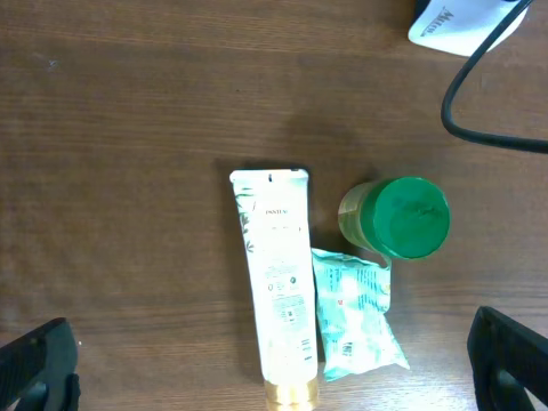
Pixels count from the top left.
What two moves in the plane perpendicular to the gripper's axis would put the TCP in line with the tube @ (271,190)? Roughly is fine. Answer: Right by 0.01 m, down by 0.06 m.
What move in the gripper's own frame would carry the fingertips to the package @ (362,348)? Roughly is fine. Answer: Right by 0.09 m, down by 0.19 m, forward by 0.18 m.
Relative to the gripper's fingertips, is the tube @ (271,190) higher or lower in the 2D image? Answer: Higher.
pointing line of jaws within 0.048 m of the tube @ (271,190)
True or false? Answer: False.
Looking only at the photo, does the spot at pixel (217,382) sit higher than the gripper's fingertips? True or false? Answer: False.
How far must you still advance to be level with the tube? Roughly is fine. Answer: About 0.24 m.
